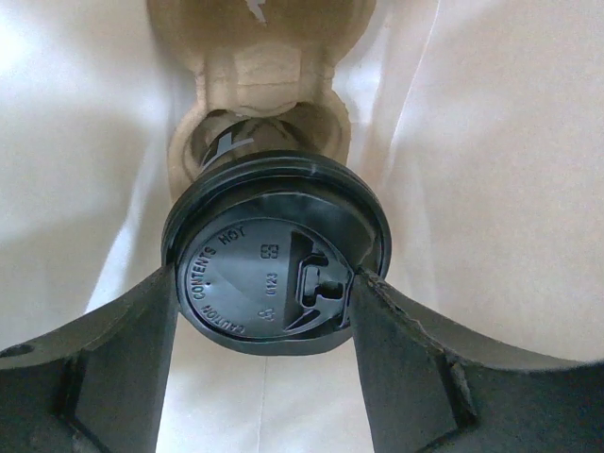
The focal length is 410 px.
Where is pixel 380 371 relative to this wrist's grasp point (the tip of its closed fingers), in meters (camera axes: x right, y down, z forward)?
(0.035, 0.021, -0.040)

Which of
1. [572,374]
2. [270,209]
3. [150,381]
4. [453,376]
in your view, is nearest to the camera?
[572,374]

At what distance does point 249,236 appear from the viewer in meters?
0.13

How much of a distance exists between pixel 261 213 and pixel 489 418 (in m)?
0.09

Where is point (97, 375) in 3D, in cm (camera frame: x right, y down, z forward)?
(-3.9, 2.8, 7.3)

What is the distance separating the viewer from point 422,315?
0.10m

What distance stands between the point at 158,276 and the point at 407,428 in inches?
3.18

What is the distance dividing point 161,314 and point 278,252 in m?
0.04

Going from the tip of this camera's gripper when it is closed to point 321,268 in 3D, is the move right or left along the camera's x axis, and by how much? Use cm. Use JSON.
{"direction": "right", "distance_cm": 2.1}

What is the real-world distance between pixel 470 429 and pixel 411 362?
22 mm

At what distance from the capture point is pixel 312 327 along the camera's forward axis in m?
0.15

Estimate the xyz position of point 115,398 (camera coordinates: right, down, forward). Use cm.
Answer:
(-3.9, 3.6, 8.2)

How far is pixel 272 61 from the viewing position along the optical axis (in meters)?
0.20

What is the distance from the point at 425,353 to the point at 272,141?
117mm

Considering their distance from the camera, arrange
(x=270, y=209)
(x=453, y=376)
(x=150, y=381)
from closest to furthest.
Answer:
(x=453, y=376) < (x=150, y=381) < (x=270, y=209)

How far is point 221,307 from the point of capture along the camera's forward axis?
0.476ft

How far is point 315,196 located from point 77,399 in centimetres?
8.7

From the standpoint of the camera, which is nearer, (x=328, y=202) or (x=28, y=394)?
(x=28, y=394)

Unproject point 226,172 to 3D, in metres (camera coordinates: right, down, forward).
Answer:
(-0.025, -0.018, 0.133)

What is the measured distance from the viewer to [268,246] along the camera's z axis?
0.14 metres

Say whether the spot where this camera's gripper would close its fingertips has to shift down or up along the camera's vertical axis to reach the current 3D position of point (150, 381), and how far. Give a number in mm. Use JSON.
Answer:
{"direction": "down", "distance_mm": 25}

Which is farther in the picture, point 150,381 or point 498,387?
point 150,381

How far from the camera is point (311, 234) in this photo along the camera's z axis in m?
0.14

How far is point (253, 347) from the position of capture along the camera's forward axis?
157 millimetres

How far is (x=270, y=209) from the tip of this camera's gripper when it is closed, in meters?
0.03

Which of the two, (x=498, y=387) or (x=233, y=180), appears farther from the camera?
(x=233, y=180)

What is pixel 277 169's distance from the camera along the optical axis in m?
0.13
